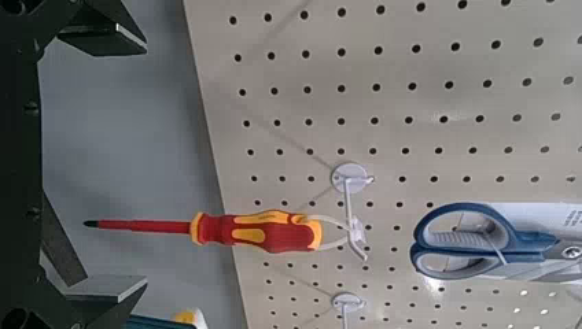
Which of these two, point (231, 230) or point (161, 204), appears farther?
point (161, 204)

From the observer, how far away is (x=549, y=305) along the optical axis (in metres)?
0.331

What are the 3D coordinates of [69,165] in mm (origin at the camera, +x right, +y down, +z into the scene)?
(-271, -3, 358)

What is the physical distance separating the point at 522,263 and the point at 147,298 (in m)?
0.482

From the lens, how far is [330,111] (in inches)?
10.27

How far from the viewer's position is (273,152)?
28.6 cm

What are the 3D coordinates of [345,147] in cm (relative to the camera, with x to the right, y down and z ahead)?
(4.8, -1.9, 27.4)

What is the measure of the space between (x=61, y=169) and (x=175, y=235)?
0.521ft

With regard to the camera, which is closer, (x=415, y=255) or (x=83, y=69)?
(x=415, y=255)

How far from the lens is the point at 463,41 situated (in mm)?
223

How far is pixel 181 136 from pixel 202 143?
0.023m

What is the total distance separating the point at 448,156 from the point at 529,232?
89 millimetres

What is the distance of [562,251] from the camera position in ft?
0.656

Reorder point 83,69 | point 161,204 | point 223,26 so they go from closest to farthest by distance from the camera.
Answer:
point 223,26 → point 83,69 → point 161,204

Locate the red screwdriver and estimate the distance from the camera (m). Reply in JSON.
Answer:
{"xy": [255, 229], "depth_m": 0.218}

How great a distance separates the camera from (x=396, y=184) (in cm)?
28.5

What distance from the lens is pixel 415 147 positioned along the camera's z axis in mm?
266

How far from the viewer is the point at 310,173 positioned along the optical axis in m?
0.291
